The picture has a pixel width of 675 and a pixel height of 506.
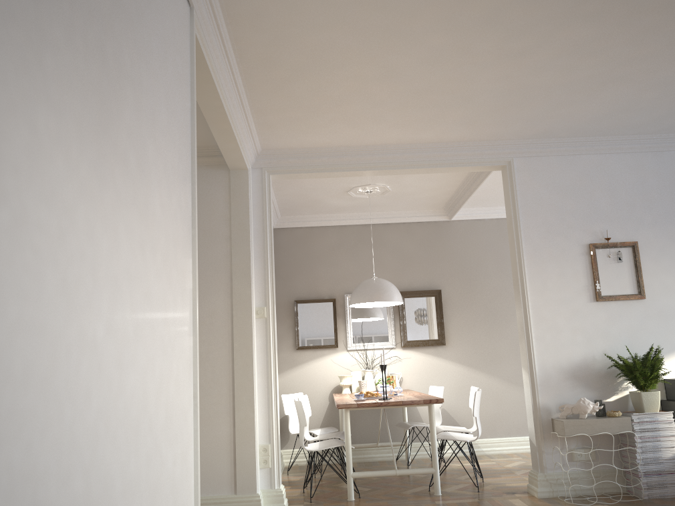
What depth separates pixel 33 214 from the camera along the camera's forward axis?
1109mm

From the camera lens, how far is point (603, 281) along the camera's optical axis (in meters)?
4.74

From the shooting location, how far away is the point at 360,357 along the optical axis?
668 cm

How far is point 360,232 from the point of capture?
6.96 m

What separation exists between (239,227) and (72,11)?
3.29 meters

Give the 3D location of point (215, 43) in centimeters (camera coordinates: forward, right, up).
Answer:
(307, -63, 108)

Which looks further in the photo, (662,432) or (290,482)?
(290,482)

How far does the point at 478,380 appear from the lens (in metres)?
6.67

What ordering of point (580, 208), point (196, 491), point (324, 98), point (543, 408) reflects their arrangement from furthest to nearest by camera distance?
point (580, 208) → point (543, 408) → point (324, 98) → point (196, 491)

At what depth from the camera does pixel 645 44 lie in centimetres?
345

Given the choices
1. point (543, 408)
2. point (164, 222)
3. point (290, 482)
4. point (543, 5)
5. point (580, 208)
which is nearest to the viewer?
point (164, 222)

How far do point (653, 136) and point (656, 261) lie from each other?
104 cm

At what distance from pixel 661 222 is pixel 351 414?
3.65 m

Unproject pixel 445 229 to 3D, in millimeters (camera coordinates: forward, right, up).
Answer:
(6989, 1272, 275)

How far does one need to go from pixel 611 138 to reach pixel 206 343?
3.65 m

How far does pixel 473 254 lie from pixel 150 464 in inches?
222

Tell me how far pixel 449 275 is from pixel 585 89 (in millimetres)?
3221

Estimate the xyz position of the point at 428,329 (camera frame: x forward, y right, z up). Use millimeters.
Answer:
(6757, 1035, -871)

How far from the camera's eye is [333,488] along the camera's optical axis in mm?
5133

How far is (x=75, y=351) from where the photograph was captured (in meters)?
1.26

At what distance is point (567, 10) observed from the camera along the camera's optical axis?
3.07 metres

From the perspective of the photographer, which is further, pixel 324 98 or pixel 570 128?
pixel 570 128

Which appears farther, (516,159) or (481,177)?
(481,177)
